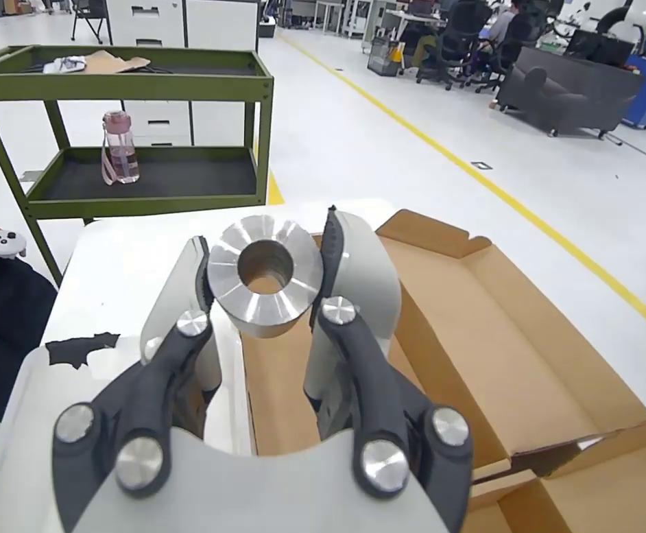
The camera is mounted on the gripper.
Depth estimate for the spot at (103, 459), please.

about 2.5 inches

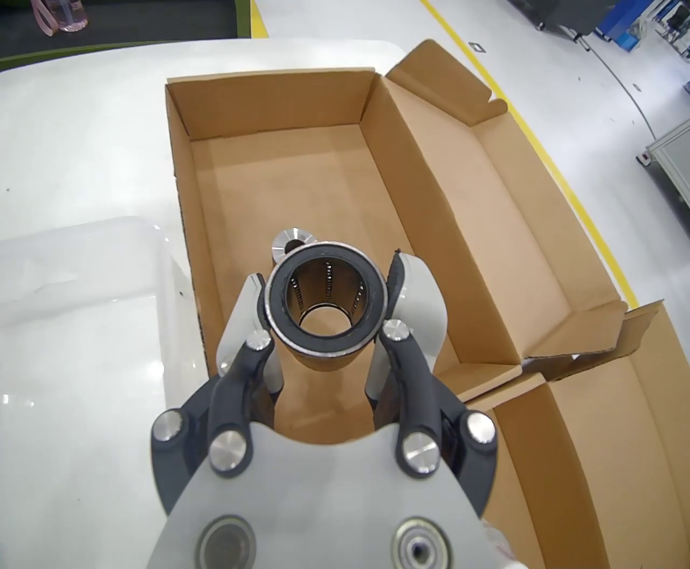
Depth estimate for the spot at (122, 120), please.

about 10.7 inches

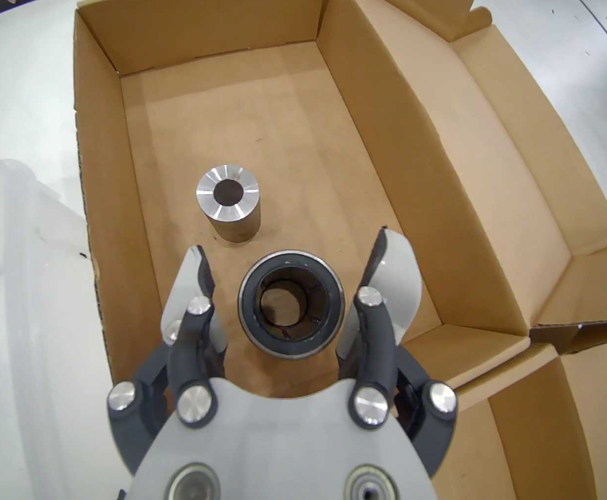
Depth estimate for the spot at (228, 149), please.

about 7.7 inches

